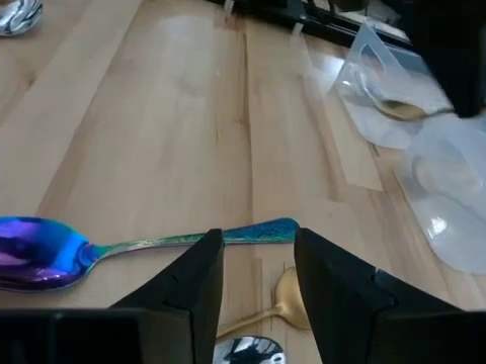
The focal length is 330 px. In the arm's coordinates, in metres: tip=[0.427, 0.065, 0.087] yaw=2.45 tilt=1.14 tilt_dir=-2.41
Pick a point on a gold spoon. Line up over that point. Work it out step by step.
Gold spoon: at (288, 308)
Where the gripper would land: (197, 337)
Offset right in the picture ≈ 0.053 m
Offset up in the picture ≈ 0.019 m
Picture right, in the arm's axes = (cos(yaw), sin(yaw)) = (cos(2.45), sin(2.45)) = (-0.770, 0.638)
Picture up, in the arm's axes = (-sin(yaw), cos(yaw)) = (-0.638, -0.770)
Move = offset right × picture right + offset up × picture up = 0.053 × (-0.770, 0.638) + 0.019 × (-0.638, -0.770) = (-0.053, 0.019) m
New position = tip + move = (0.427, 0.065) + (-0.053, 0.019) = (0.374, 0.084) m
Distance to move = √((-0.053)² + 0.019²) = 0.056 m
Lined up before moving (within 0.02 m)? 0.056 ≥ 0.02, so no
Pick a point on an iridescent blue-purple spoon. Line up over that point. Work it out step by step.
Iridescent blue-purple spoon: at (15, 253)
Where the gripper would land: (197, 337)
Offset right in the picture ≈ -0.095 m
Offset up in the picture ≈ 0.020 m
Picture right, in the arm's axes = (cos(yaw), sin(yaw)) = (cos(2.45), sin(2.45)) = (-0.770, 0.638)
Picture up, in the arm's axes = (-sin(yaw), cos(yaw)) = (-0.638, -0.770)
Move = offset right × picture right + offset up × picture up = -0.095 × (-0.770, 0.638) + 0.020 × (-0.638, -0.770) = (0.060, -0.076) m
New position = tip + move = (0.427, 0.065) + (0.060, -0.076) = (0.487, -0.011) m
Distance to move = √(0.060² + (-0.076)²) = 0.097 m
Lined up before moving (within 0.02 m)? 0.097 ≥ 0.02, so no
